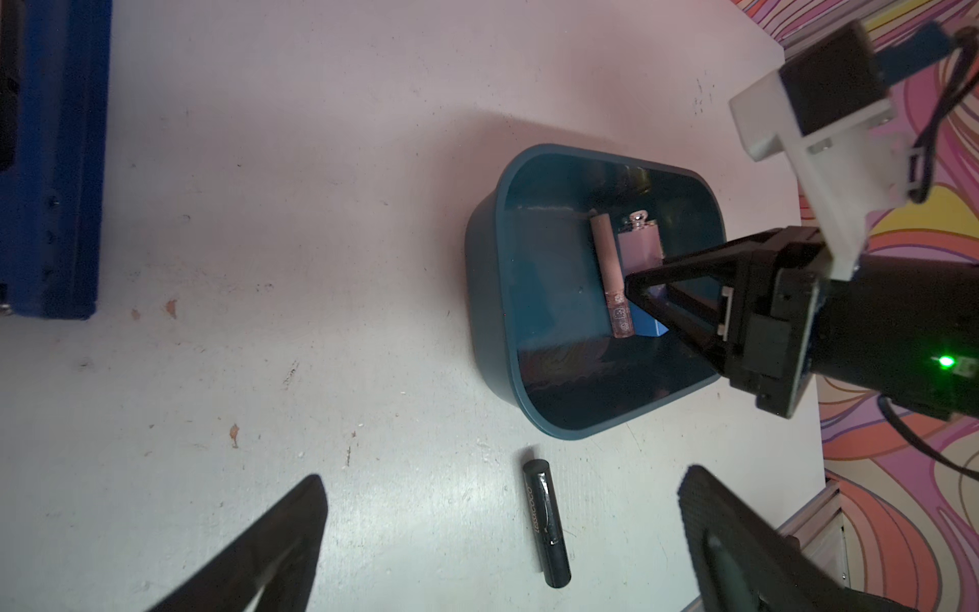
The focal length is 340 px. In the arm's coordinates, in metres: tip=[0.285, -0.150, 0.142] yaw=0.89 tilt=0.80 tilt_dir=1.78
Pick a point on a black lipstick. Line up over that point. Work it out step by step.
Black lipstick: at (546, 530)
Going straight down, the gripper lands at: (372, 415)
Gap right in the image ≈ 0.121 m
Gap up in the image ≈ -0.085 m
Image right, in the arm's axes = (cos(yaw), sin(yaw)) = (cos(0.89), sin(0.89)) = (0.629, 0.777)
Image up, in the arm's axes = (-sin(yaw), cos(yaw)) = (-0.777, 0.629)
Move = gap right · image right + gap up · image up = 0.121 · (0.629, 0.777) + (-0.085) · (-0.777, 0.629) = (0.142, 0.041) m
Target = tip + move = (0.285, -0.150) + (0.142, 0.041) = (0.427, -0.109) m
Distance to move = √(0.142² + 0.041²) = 0.148 m
Lined up before the move (within 0.02 m)? 0.148 ≥ 0.02, so no
